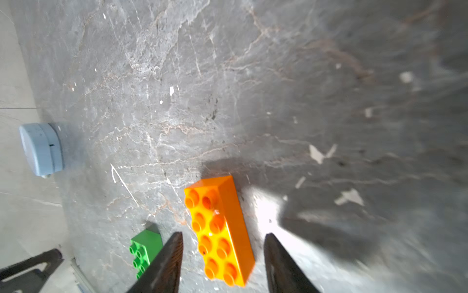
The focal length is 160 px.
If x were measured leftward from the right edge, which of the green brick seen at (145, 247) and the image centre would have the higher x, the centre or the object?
the object

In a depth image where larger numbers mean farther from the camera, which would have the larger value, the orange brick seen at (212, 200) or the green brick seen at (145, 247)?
the green brick

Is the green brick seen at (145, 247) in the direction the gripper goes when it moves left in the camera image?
yes

